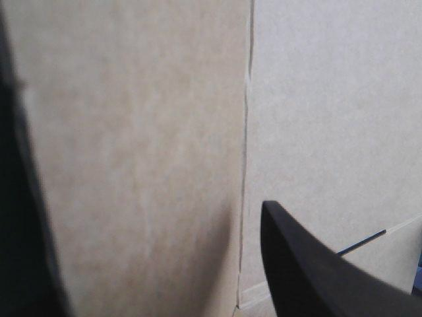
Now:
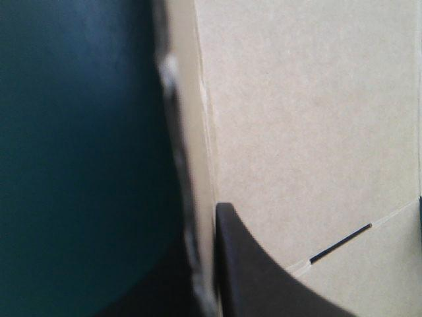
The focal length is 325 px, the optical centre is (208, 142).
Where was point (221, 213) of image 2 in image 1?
on the gripper
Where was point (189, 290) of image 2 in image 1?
on the gripper
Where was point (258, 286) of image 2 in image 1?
on the gripper
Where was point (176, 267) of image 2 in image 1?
on the gripper
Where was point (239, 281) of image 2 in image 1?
on the gripper
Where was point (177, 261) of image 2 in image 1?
on the gripper
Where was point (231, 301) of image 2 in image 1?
on the gripper
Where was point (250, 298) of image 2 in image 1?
on the gripper
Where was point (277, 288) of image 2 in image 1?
on the gripper
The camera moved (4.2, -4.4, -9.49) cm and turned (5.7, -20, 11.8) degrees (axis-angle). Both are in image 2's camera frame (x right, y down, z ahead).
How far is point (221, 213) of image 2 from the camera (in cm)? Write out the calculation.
In image 1: it moves with the camera, so can't triangulate
Depth by eye ≈ 10.8 cm
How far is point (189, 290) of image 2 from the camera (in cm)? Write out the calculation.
In image 1: it moves with the camera, so can't triangulate
Depth by eye ≈ 6.7 cm
